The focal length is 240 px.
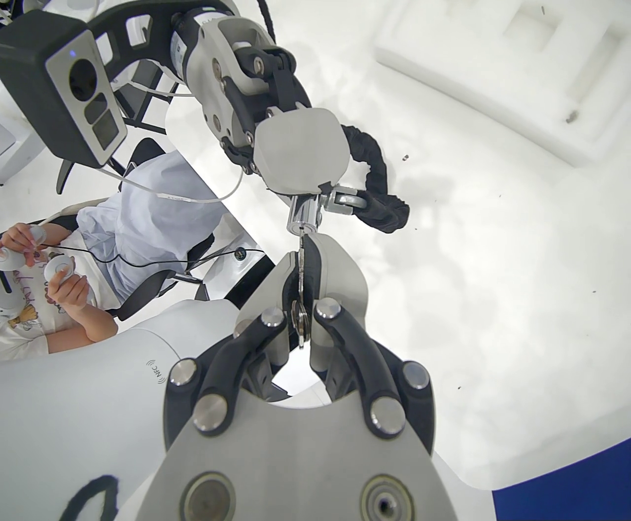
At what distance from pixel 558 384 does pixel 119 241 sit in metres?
0.993

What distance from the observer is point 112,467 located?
23.7 cm

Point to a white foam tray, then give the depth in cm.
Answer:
[492,64], 26.3 cm

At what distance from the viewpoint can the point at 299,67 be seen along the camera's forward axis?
1.275 ft

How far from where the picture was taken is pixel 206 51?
0.138 meters

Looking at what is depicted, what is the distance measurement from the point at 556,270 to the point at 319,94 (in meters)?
0.430

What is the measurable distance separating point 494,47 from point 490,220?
0.692ft

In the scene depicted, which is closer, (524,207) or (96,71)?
(96,71)

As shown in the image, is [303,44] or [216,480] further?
[303,44]

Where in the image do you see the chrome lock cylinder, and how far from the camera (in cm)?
(304, 217), 13.5 cm

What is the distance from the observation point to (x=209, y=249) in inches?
32.32

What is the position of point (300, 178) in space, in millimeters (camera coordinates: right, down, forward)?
(-6, -36, 127)

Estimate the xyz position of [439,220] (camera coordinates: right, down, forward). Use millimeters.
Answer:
(188, -36, 341)

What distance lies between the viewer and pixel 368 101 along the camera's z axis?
14.00 inches

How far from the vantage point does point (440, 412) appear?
0.377m

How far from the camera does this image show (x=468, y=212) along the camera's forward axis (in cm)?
32.4

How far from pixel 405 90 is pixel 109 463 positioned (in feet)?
1.994

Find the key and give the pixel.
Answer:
(300, 261)

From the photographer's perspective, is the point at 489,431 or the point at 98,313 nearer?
the point at 489,431

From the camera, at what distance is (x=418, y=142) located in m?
0.337
